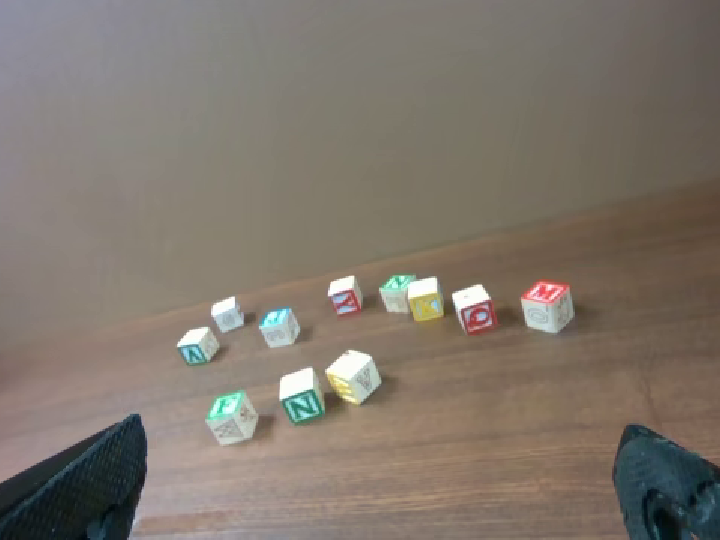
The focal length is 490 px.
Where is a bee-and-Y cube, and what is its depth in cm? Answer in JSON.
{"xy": [353, 375], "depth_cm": 39.7}
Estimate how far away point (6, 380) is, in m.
0.71
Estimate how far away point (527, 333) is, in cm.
41.8
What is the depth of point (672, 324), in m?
0.37
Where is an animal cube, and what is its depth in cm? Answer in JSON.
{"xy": [300, 390], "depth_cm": 39.9}
